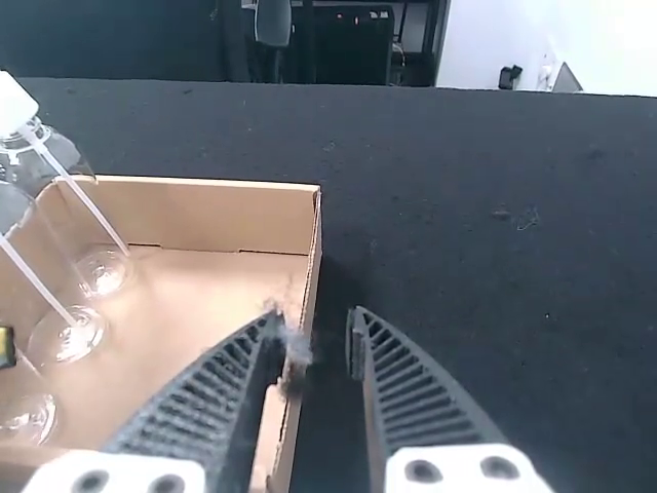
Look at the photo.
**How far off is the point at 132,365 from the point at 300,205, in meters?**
0.12 m.

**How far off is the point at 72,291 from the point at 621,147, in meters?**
0.37 m.

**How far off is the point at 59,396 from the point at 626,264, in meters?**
0.31 m.

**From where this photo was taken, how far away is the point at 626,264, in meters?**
0.26 m.

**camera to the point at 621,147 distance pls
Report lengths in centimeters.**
32 cm.

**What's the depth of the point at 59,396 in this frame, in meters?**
0.23 m.

